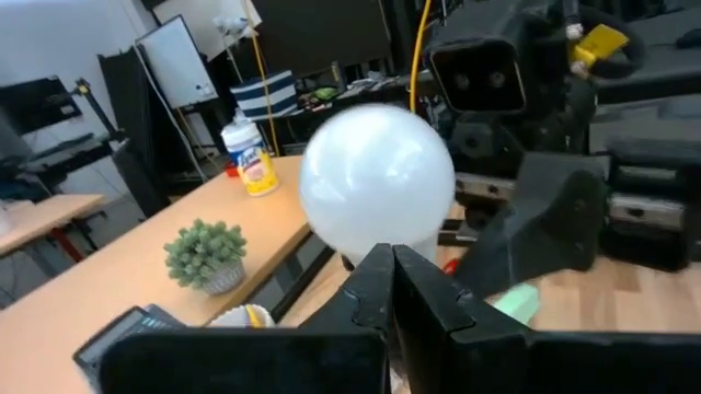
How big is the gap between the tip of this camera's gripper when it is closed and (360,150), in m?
0.039

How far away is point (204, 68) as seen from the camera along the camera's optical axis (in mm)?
3406

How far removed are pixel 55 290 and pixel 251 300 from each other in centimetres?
65.7

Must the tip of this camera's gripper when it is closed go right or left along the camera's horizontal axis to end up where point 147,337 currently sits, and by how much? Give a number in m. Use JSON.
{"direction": "left", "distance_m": 0.030}

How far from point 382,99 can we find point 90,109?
2.512m

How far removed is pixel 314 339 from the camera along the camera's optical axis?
34mm

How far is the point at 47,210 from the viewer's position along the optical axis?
2049mm

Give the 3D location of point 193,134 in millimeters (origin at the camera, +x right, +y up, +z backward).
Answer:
(-1948, 805, -4286)

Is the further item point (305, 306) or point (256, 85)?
point (256, 85)

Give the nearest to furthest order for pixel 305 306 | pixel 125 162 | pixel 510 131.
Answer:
pixel 510 131, pixel 305 306, pixel 125 162

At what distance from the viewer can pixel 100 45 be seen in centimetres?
368.9

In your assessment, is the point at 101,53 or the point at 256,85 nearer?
the point at 256,85

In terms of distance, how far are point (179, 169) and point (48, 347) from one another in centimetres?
384.1

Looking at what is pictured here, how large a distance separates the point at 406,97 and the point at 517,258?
6.637 feet

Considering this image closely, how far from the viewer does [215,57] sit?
3.645 meters

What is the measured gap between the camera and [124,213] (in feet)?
11.064

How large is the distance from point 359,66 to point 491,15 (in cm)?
341.8

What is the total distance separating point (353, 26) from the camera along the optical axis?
3.218 m

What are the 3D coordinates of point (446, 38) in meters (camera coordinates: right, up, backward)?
(0.044, 0.077, -0.167)

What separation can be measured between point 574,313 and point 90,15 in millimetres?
4814

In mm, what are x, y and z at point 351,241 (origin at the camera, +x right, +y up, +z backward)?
(-1, -15, -126)

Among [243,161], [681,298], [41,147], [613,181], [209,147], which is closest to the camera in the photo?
[613,181]

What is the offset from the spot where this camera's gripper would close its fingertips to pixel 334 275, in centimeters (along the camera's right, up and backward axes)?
(-5.1, -14.3, -65.8)

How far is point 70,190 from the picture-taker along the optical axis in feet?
10.053

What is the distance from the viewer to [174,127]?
395.6 cm

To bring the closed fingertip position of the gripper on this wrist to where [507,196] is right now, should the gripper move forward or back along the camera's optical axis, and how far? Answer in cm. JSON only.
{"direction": "forward", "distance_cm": 6.7}

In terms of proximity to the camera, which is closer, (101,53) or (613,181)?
(613,181)
